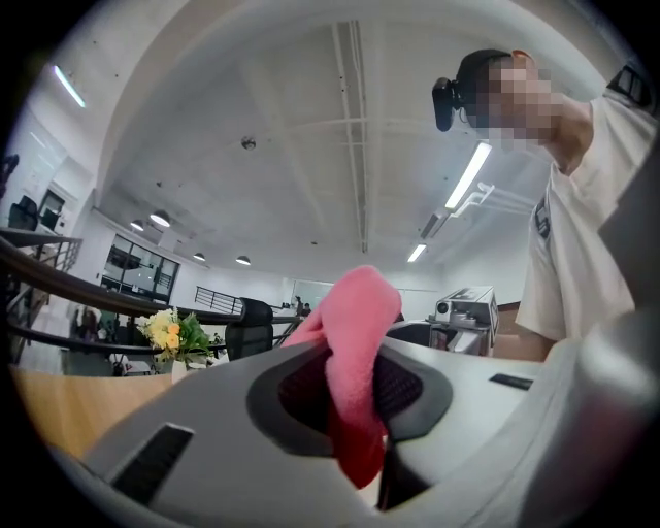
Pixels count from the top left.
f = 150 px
[request] So how far away from us is the spot at column 479, row 225 in this picture in m?
[reply] 2.68 m.
[request] what is distance of the spot at column 436, row 149 to the camera
(in m)
[reply] 1.76 m.
[request] What depth does the camera see the spot at column 210, row 151 at in m?
[reply] 2.09 m.
[request] 5.4 m: is the spot at column 317, row 204 farther than that from the camera? Write 1 for yes and 0 for no.
[reply] 0
[request] As seen in the photo, which lies farther from the camera: the spot at column 476, row 197 or the spot at column 255, row 203?
[reply] The spot at column 255, row 203.
